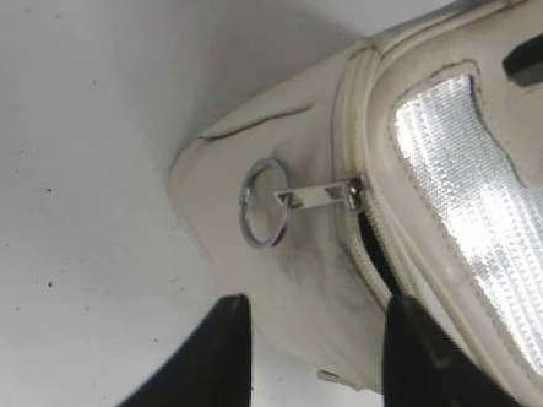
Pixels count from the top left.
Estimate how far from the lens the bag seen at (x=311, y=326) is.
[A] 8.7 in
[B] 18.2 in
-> A
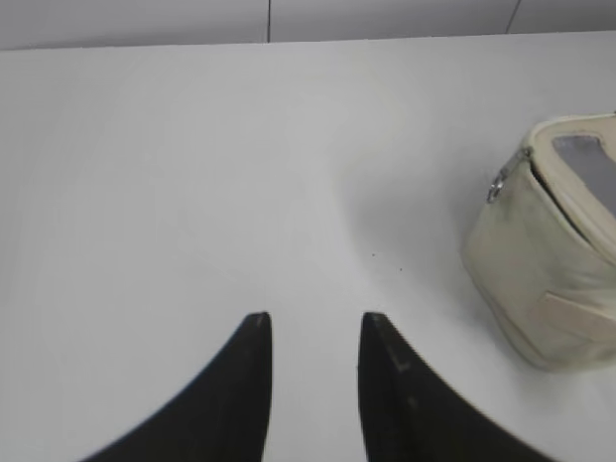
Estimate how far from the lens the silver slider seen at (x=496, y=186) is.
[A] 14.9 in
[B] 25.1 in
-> A
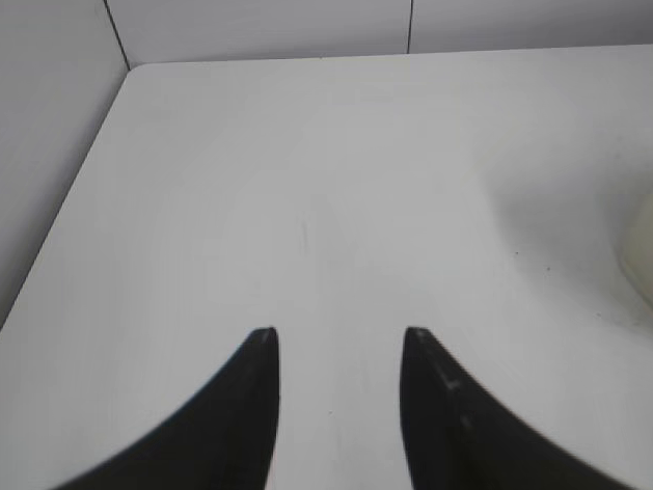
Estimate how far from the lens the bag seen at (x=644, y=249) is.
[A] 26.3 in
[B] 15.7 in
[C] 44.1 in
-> B
